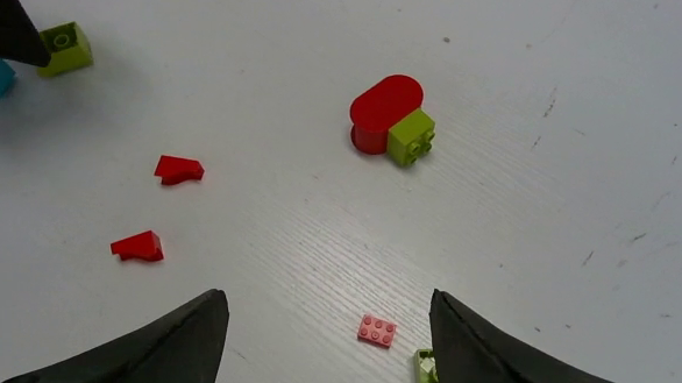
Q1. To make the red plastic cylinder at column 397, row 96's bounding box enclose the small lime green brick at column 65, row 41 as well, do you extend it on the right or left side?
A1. Left.

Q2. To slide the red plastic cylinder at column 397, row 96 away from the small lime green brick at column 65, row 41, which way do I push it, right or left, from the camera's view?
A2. Right.

